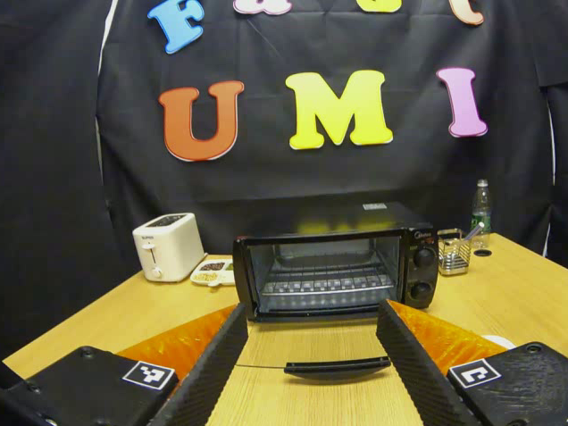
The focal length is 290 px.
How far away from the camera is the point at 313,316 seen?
1.468 feet

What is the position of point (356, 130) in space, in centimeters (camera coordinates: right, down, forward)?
(22.3, -28.7, 82.7)

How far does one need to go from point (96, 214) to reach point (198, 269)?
0.489 m

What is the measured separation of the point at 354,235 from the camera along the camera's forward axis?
409 mm

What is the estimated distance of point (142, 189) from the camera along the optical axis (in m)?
0.910

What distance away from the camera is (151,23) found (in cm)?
79.4

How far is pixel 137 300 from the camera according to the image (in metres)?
0.558

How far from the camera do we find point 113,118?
0.835m

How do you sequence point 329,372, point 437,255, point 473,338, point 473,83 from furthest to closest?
point 473,83 > point 437,255 > point 329,372 > point 473,338

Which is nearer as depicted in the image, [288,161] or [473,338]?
[473,338]

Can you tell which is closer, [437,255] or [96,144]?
[437,255]

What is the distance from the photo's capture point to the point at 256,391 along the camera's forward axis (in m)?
0.308

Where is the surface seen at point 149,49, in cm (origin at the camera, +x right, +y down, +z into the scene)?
(-53.1, -66.9, 81.7)

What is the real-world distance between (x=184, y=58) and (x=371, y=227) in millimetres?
898

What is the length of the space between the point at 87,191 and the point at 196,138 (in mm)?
445

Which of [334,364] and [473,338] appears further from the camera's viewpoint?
[334,364]

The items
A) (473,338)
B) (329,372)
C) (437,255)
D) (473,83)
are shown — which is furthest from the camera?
(473,83)

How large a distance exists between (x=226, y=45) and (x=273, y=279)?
2.800 ft

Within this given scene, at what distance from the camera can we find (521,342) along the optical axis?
0.269 metres

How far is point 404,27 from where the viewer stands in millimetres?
740

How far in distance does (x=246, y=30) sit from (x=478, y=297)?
42.89 inches

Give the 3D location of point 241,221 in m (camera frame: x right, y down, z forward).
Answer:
(-0.137, 0.034, 0.910)

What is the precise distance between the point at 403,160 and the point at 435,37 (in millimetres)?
545
